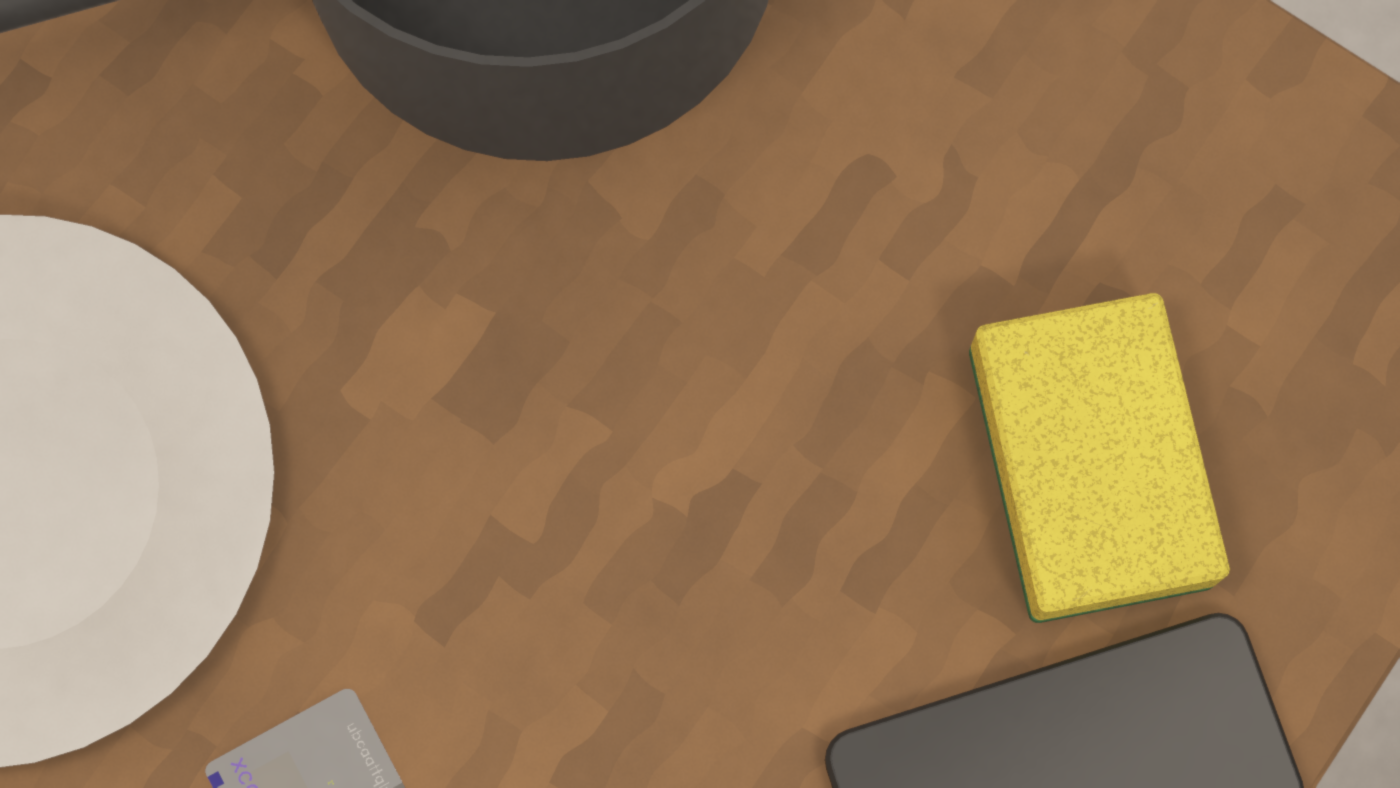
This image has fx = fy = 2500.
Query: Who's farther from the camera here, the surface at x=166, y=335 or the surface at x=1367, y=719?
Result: The surface at x=1367, y=719
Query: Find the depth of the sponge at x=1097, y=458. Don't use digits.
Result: Eight hundred four millimetres
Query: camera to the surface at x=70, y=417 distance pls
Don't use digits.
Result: Eight hundred thirty-one millimetres
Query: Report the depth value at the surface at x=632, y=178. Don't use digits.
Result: Eight hundred fifty-five millimetres
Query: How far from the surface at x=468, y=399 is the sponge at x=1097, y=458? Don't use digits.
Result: Two hundred eight millimetres
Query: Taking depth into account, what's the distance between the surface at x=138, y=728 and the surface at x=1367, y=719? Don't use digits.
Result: One thousand forty-seven millimetres
